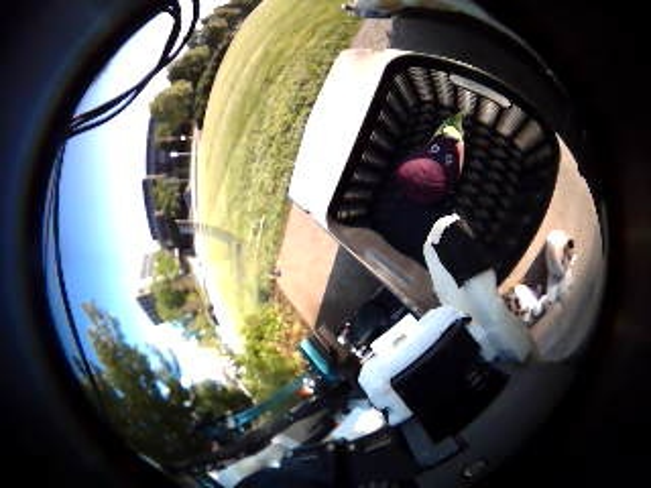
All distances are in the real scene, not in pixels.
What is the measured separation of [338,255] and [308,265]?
0.432m

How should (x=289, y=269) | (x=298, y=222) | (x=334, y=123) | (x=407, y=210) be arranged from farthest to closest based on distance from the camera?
(x=289, y=269)
(x=298, y=222)
(x=334, y=123)
(x=407, y=210)

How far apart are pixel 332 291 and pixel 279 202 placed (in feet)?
3.503

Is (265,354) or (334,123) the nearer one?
(334,123)

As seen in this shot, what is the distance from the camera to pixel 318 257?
138.6cm

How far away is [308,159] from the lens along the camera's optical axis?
0.493m

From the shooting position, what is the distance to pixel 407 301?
21.6 cm

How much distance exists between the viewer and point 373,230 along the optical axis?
1.182 ft

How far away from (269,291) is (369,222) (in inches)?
94.48

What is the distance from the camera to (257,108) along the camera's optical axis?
165.5 centimetres

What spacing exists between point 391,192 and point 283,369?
2.106m

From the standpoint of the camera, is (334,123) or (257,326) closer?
(334,123)

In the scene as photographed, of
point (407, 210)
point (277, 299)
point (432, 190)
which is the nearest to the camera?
point (432, 190)

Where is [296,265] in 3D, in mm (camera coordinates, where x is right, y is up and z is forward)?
(-308, -275, 1674)

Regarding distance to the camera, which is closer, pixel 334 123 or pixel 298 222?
pixel 334 123

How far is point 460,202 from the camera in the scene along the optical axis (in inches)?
9.13

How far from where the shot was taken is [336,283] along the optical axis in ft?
4.240

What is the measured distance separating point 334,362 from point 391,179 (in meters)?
0.472

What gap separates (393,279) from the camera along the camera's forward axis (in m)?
0.248

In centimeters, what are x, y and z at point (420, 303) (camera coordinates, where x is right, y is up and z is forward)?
(15.4, -10.2, 21.3)

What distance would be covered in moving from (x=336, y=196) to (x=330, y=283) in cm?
116.4

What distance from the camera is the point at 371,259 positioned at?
0.276 m

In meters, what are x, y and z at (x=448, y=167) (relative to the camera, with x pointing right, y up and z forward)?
(0.193, 0.113, 0.184)
